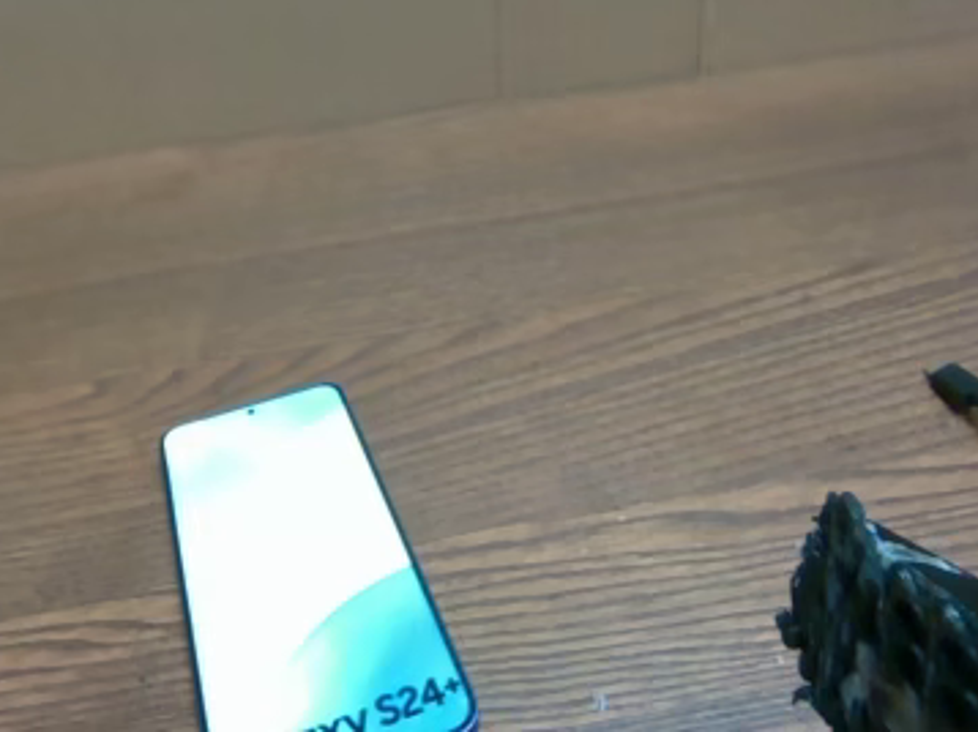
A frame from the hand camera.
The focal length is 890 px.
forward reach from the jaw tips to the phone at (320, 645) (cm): 11.3
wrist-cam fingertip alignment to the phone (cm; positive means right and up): (-2.1, -15.2)
